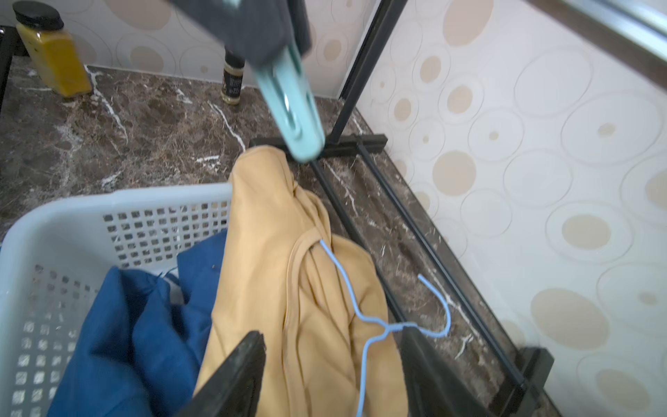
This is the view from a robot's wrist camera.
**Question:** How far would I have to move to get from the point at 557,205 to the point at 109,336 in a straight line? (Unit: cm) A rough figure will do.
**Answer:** That's roughly 62 cm.

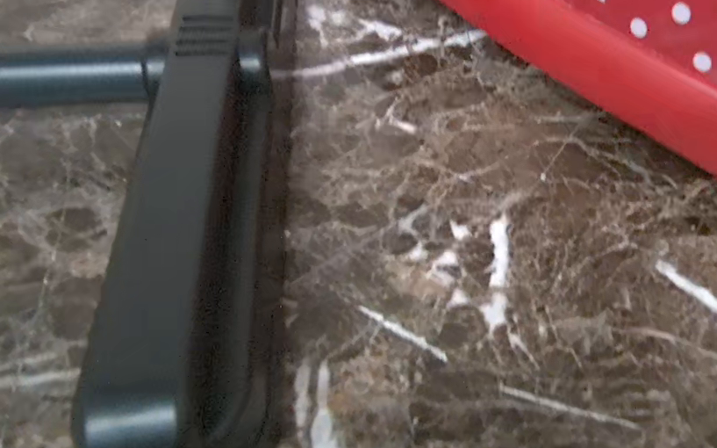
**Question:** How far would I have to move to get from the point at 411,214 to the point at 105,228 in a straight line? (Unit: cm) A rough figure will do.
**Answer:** That's roughly 9 cm.

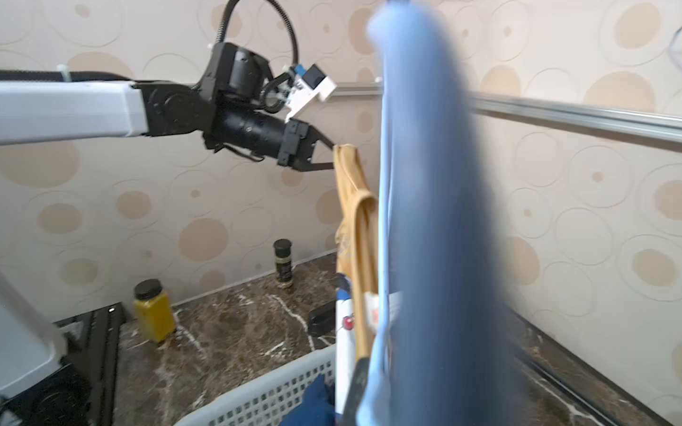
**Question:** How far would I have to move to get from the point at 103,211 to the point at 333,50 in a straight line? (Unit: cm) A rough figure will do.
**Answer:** That's roughly 59 cm.

